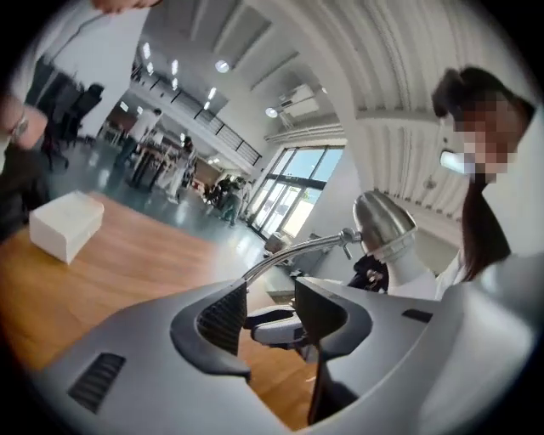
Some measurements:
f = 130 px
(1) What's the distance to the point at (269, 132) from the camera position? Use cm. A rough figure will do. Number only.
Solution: 628
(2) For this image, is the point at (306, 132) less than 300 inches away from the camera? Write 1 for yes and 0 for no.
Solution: 1
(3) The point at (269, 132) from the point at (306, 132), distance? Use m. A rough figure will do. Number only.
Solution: 2.44
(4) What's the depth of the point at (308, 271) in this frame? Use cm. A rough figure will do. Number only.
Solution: 282
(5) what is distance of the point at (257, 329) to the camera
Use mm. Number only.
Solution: 146
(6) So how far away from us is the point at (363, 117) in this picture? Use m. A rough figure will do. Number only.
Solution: 1.15
